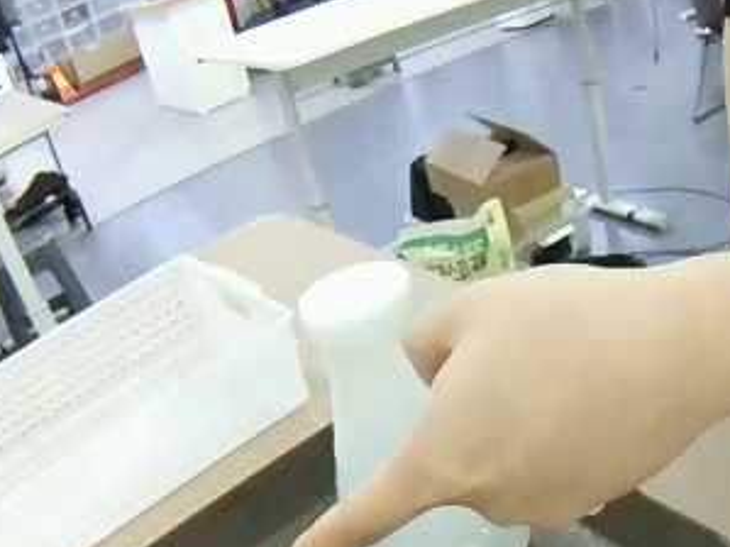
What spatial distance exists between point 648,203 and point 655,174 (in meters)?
0.22

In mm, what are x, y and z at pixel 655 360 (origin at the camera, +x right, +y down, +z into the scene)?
(82, 24, 242)

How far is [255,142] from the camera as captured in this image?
14.839 ft

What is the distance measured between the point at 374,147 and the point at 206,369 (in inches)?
132.13

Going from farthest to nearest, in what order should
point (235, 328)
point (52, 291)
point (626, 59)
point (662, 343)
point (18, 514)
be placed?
point (626, 59) > point (52, 291) > point (235, 328) > point (18, 514) > point (662, 343)

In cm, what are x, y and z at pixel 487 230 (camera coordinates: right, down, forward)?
(28.9, -10.4, 211.8)

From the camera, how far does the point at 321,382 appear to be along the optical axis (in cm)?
66.8

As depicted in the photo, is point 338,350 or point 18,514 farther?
point 18,514

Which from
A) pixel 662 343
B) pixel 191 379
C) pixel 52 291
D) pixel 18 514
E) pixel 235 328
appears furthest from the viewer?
pixel 52 291

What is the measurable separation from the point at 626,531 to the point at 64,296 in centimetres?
267.8

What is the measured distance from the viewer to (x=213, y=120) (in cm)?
521.1

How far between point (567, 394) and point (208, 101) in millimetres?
5386

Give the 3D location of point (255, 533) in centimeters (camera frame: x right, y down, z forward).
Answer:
(-7.0, 15.5, 52.2)

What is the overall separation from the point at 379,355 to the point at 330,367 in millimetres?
24

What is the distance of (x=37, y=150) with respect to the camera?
194.36 inches

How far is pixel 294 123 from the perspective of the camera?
2.08m

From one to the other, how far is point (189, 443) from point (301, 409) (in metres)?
0.09

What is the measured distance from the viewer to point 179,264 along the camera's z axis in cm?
76.4

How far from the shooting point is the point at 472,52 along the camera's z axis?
4.98m

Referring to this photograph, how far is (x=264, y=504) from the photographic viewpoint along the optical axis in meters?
0.53

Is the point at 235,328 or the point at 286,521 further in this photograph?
the point at 235,328

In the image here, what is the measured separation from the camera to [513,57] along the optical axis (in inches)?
183.15

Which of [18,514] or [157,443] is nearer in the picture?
[18,514]
